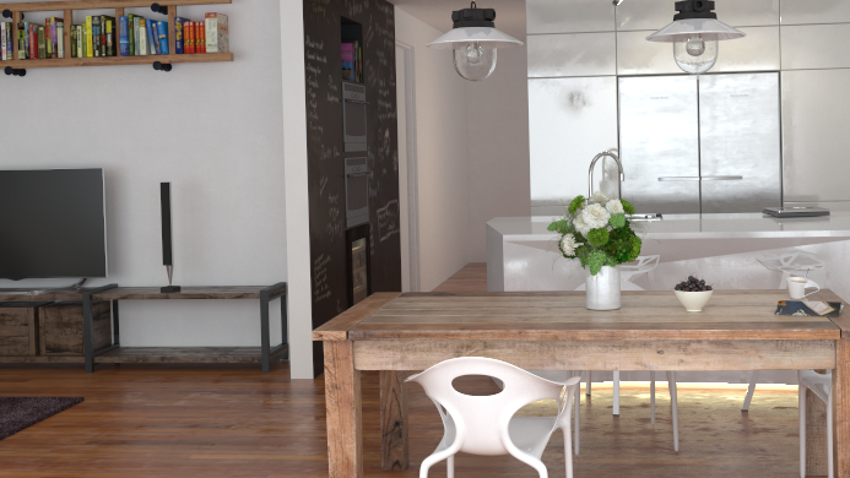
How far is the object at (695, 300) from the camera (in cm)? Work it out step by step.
Edge pixels: (673, 291), (713, 291)
True size ≈ 14.5 cm
Apparent size = 713 − 673 = 40 px
Focal length ≈ 1090 px
Distance from the camera = focal length × true size ÷ apparent size = 1090 × 14.5 ÷ 40 = 395.1 cm
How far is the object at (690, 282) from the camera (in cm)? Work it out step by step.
Edge pixels: (673, 287), (712, 287)
True size ≈ 14.1 cm
Apparent size = 712 − 673 = 39 px
Distance from the camera = focal length × true size ÷ apparent size = 1090 × 14.1 ÷ 39 = 394.1 cm
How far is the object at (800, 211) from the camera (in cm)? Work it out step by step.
Edge pixels: (762, 212), (829, 212)
True size ≈ 39.1 cm
Apparent size = 829 − 762 = 67 px
Distance from the camera = focal length × true size ÷ apparent size = 1090 × 39.1 ÷ 67 = 636.1 cm
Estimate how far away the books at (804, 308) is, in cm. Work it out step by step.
Edge pixels: (776, 307), (841, 309)
True size ≈ 23.5 cm
Apparent size = √((841 − 776)² + (309 − 307)²) = 65 px
Distance from the camera = focal length × true size ÷ apparent size = 1090 × 23.5 ÷ 65 = 394.1 cm
